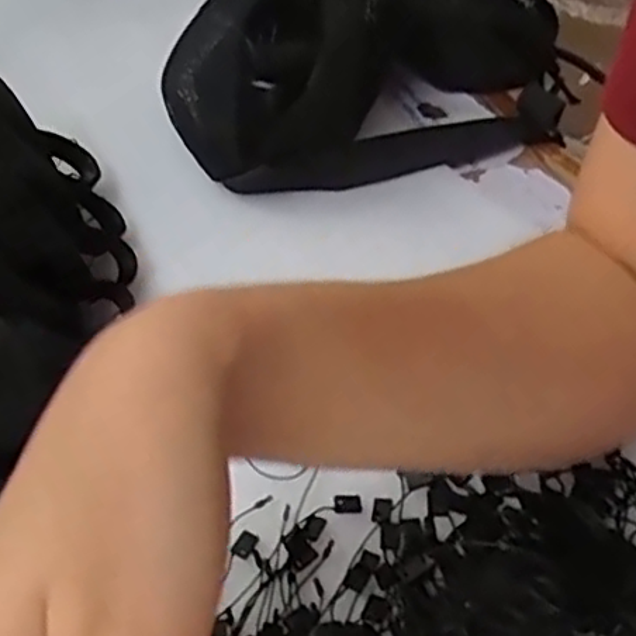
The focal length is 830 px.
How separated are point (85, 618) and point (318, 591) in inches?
6.56

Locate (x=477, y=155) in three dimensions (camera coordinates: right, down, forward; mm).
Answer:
(92, -94, 496)

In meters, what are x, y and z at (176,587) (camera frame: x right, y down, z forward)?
(-0.026, 0.049, 0.148)

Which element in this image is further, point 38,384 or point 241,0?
point 241,0

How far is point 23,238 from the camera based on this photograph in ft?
1.093

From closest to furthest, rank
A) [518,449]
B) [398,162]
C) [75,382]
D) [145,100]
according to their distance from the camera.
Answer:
[75,382], [518,449], [398,162], [145,100]

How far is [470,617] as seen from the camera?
0.276 meters

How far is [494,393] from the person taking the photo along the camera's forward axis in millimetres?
268

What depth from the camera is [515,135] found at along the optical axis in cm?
50.8

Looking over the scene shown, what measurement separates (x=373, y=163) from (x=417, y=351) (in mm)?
240

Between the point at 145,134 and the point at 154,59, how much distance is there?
0.066m

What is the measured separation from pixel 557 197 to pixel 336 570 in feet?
0.868

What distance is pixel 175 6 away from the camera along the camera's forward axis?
67.2 centimetres

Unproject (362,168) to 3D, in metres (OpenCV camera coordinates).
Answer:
(0.024, -0.083, 0.465)

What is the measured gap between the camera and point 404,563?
30.0 centimetres

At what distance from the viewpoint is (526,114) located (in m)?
0.517

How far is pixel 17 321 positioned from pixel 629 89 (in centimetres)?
22.5

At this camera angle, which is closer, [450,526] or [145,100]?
[450,526]

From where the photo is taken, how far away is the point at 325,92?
0.435 m

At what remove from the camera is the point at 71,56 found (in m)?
0.659

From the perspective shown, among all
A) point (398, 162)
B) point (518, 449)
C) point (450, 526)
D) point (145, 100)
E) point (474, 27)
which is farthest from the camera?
point (145, 100)

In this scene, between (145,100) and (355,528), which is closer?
(355,528)

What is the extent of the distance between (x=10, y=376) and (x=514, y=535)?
189 mm
